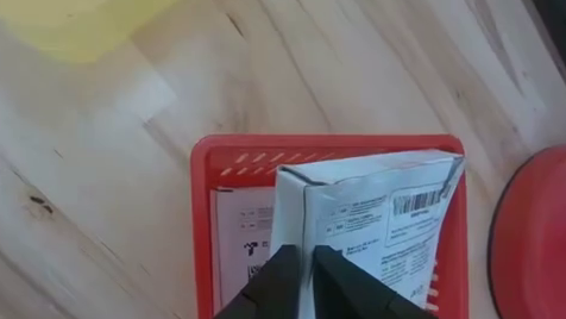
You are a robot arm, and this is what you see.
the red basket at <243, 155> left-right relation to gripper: Left.
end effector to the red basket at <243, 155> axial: 3.6 cm.
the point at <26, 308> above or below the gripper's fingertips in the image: Below.
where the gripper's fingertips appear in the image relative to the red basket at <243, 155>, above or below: Below.
